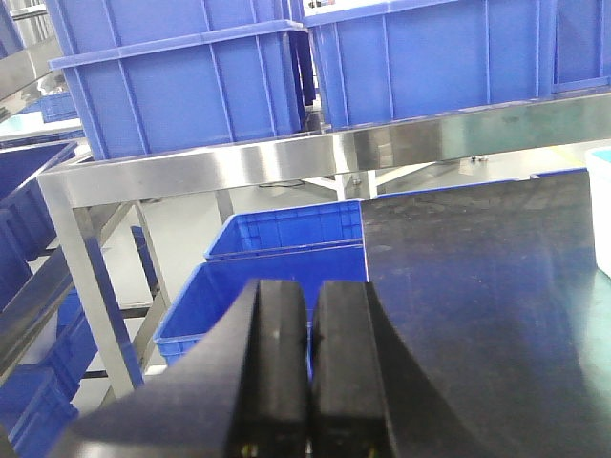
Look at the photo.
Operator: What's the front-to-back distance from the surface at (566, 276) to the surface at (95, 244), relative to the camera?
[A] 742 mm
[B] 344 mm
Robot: B
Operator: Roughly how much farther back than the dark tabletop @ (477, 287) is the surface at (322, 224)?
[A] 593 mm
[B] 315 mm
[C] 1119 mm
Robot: C
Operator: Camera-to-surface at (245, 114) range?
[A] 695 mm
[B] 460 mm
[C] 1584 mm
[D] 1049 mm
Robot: A
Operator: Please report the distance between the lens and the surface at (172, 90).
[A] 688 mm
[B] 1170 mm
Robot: A
